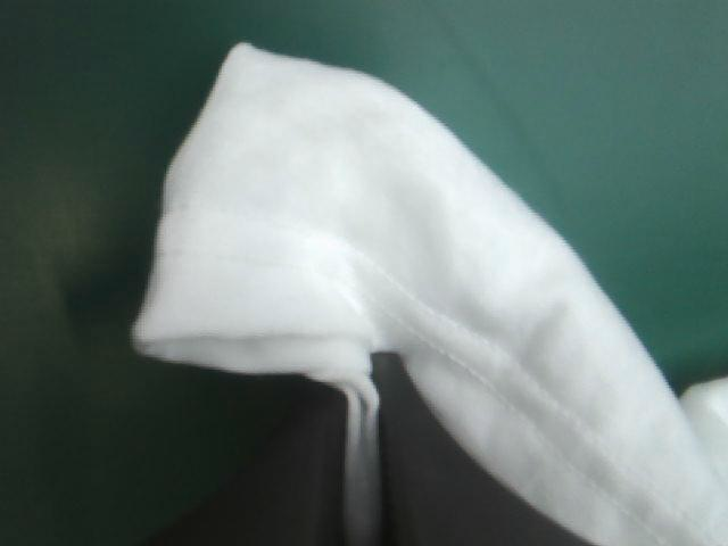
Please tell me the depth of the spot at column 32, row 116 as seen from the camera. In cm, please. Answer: 11.0 cm
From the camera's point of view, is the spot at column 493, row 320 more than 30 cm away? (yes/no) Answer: No
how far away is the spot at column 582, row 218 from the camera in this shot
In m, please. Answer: 0.132 m
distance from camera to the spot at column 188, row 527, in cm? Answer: 6.1 cm
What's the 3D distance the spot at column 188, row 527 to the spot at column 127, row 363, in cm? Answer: 7.6 cm
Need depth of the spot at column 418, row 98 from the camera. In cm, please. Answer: 12.0 cm
